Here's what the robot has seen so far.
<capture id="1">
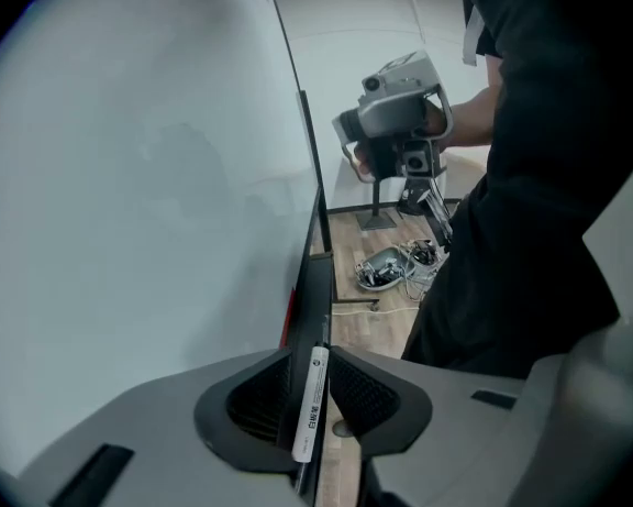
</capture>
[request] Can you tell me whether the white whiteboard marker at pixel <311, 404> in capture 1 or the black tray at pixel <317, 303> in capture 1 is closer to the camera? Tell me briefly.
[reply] the white whiteboard marker
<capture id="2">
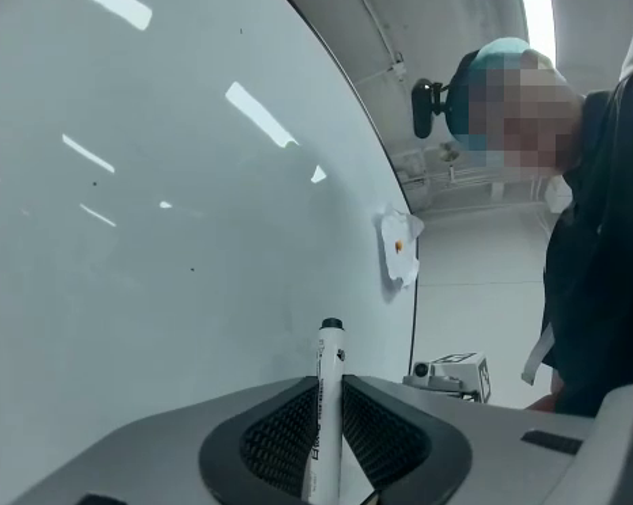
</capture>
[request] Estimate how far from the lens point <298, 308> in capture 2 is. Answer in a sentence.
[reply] Its depth is about 20.8 centimetres.
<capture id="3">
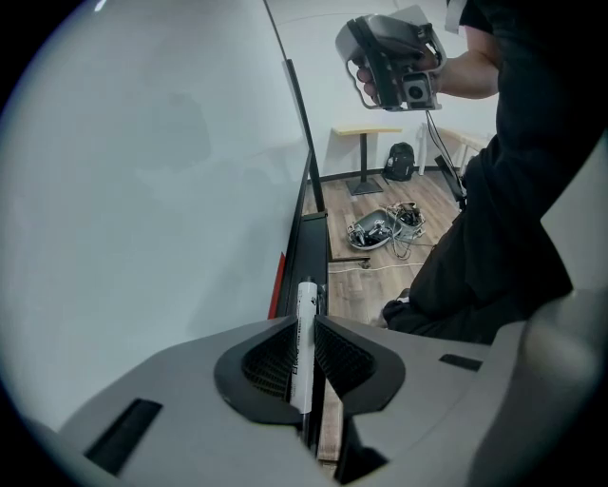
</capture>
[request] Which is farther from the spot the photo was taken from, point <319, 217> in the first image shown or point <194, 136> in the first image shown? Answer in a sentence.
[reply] Point <319, 217> in the first image shown is further away.
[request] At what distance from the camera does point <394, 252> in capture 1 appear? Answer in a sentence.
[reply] Point <394, 252> in capture 1 sits about 112.5 centimetres away.
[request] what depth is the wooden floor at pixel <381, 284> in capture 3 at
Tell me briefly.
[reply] Around 81.0 centimetres.
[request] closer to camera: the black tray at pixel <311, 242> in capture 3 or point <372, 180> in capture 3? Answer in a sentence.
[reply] The black tray at pixel <311, 242> in capture 3 is in front.
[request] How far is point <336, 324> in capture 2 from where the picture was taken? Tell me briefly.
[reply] Somewhere near 11.8 centimetres.
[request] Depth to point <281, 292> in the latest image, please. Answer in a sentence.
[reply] Its depth is about 15.1 centimetres.
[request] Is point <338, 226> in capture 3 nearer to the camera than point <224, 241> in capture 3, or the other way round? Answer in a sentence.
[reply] I'd say point <224, 241> in capture 3.
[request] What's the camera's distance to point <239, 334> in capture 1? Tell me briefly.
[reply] 10.0 centimetres.
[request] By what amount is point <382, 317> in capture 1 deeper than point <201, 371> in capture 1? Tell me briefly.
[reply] by 82.9 centimetres
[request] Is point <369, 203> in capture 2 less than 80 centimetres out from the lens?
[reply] yes
